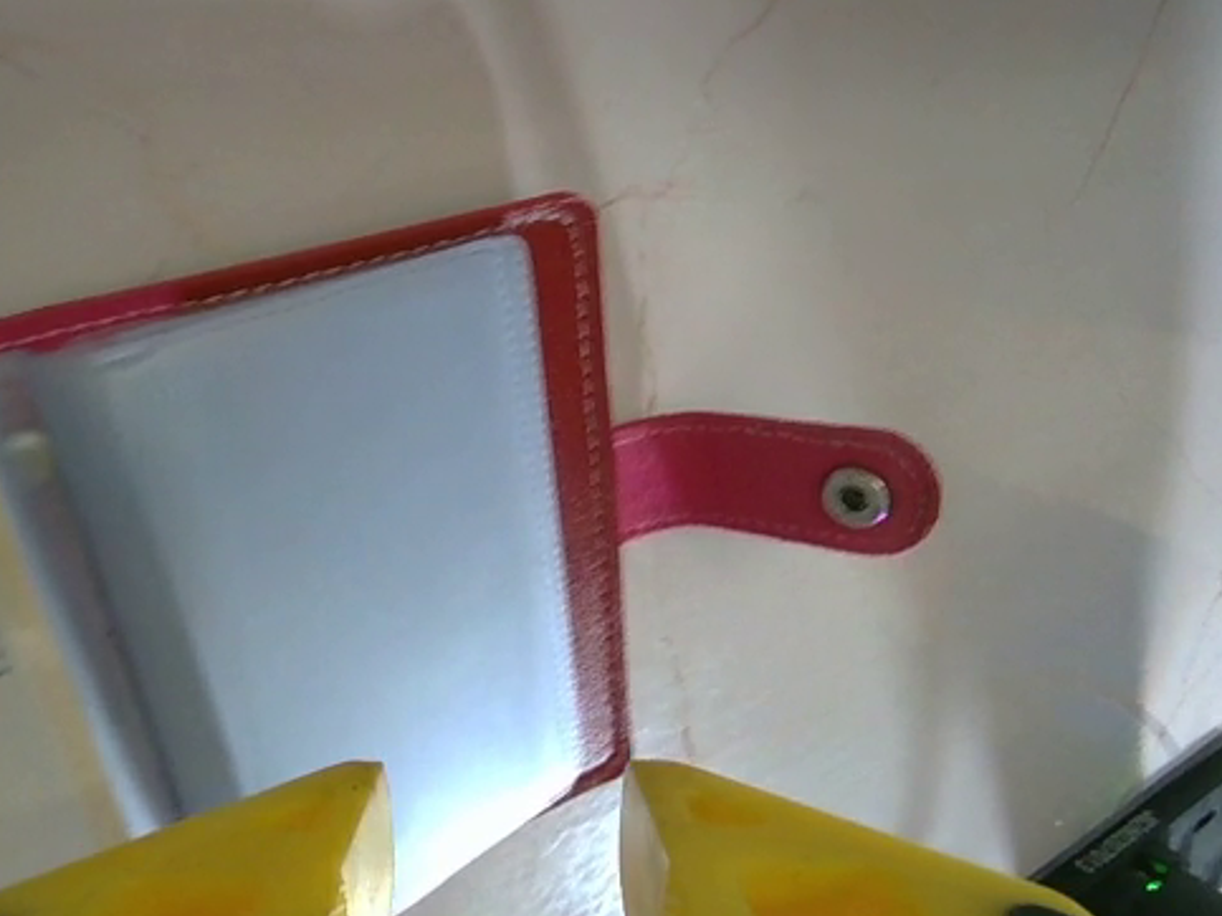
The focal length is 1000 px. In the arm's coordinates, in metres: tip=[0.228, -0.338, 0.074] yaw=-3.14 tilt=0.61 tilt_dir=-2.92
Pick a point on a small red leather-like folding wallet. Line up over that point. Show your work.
Small red leather-like folding wallet: at (327, 492)
Where the gripper would land: (308, 619)
Error right in the picture ≈ 0.004 m
Error up in the picture ≈ 0.017 m
Picture right, in the arm's axes = (cos(yaw), sin(yaw)) = (cos(-3.14), sin(-3.14)) = (-1.000, -0.002)
Picture up, in the arm's axes = (-sin(yaw), cos(yaw)) = (0.002, -1.000)
Move = error right * picture right + error up * picture up = 0.004 * (-1.000, -0.002) + 0.017 * (0.002, -1.000) = (-0.004, -0.017) m
Target = tip + move = (0.228, -0.338) + (-0.004, -0.017) = (0.224, -0.355) m
Length of the move = sqrt((-0.004)^2 + (-0.017)^2) = 0.017 m
Lined up to begin with (within 0.02 m)? 0.017 < 0.02, so yes
